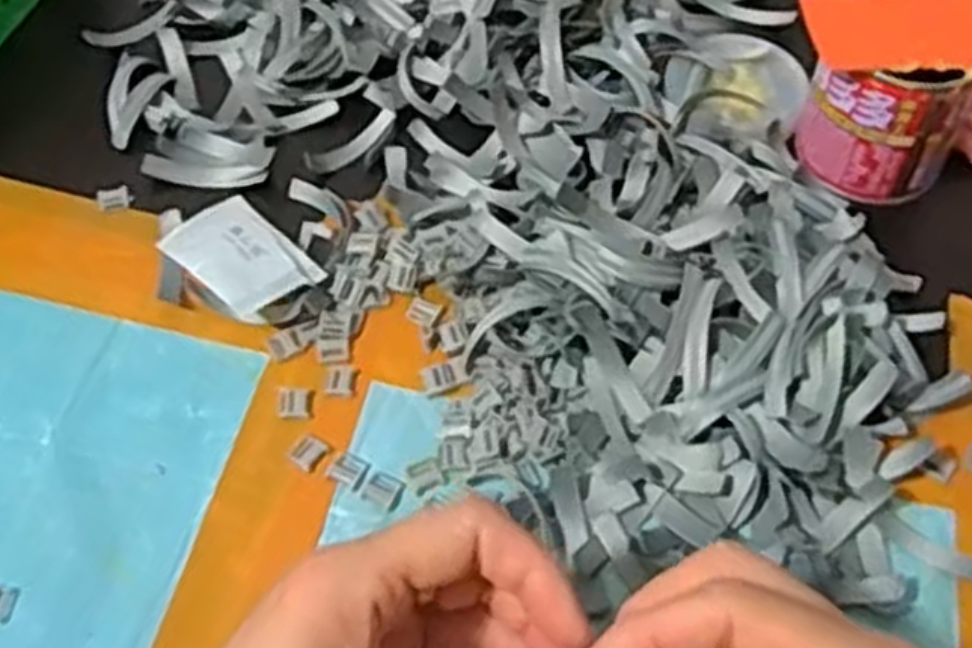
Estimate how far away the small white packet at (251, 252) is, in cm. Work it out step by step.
Edges: (169, 229), (265, 320)
Real span ~ 5.4 cm
Apparent span = sqrt((265 - 169)**2 + (320 - 229)**2) = 132 px
Focal length ~ 1150 px
Depth = focal length * real span / apparent span = 1150 * 5.4 / 132 = 47.0 cm
